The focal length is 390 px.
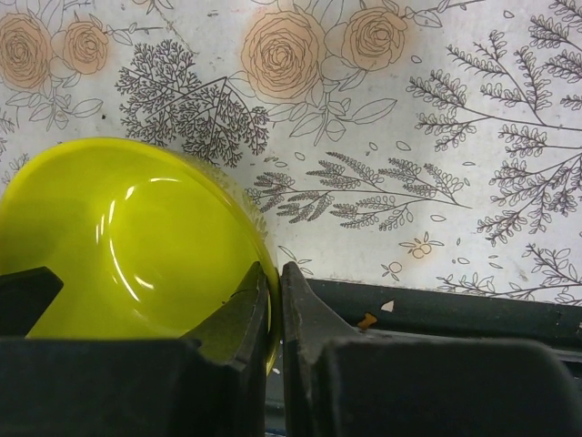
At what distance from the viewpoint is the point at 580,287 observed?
0.18 meters

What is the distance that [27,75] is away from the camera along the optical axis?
0.21m

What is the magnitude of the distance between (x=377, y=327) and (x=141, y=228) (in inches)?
5.07

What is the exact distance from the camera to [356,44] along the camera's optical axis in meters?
0.17

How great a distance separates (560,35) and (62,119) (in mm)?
241

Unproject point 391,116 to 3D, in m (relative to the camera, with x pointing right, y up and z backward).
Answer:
(0.045, 0.045, -0.178)

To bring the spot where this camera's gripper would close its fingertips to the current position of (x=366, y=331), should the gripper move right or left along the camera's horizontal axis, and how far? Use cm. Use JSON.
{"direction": "right", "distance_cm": 4.5}

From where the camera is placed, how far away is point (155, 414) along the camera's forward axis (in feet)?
0.10

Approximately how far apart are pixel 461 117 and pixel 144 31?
15.6 cm

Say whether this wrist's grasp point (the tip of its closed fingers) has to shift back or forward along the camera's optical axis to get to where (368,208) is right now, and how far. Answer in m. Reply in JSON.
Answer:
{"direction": "forward", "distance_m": 0.040}

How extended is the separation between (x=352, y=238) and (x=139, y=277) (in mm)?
103

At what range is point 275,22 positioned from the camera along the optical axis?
0.588 ft

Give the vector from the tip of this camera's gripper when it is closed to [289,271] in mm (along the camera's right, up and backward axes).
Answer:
(5, 2, 18)

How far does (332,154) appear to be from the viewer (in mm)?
187

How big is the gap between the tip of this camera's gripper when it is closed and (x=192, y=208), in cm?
4.8

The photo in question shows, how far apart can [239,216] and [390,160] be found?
0.302ft

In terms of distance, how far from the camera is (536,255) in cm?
17.8

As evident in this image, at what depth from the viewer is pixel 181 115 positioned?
198 mm

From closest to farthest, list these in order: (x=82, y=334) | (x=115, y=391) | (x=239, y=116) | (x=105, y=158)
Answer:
1. (x=115, y=391)
2. (x=105, y=158)
3. (x=82, y=334)
4. (x=239, y=116)

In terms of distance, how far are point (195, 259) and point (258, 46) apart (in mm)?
102

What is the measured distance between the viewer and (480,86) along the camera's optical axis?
168 millimetres

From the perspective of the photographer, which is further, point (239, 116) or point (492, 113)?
point (239, 116)

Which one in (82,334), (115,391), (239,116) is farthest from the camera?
(239,116)

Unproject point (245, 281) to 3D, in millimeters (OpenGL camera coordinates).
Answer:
(-14, -19, -121)

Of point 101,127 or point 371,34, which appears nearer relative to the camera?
point 371,34

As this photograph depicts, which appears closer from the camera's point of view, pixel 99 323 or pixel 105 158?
pixel 105 158

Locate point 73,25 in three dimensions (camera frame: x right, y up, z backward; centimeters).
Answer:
(-11.3, 10.0, -20.0)
